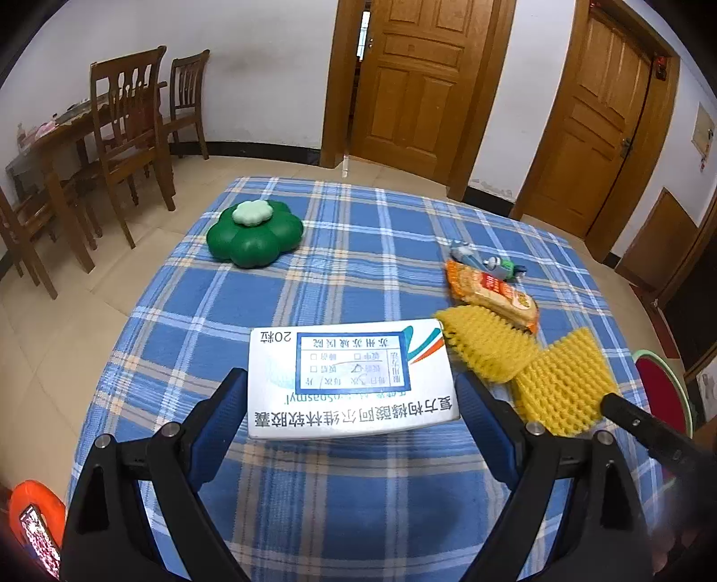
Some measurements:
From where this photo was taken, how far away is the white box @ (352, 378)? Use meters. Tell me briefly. 0.11 metres, roughly.
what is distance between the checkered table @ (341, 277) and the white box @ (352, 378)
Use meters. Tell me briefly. Approximately 0.14 metres.
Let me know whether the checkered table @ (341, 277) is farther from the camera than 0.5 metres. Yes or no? No.
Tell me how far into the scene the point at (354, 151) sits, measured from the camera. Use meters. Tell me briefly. About 1.91 metres.
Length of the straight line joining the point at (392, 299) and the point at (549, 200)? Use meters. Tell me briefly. Close to 2.12 metres.
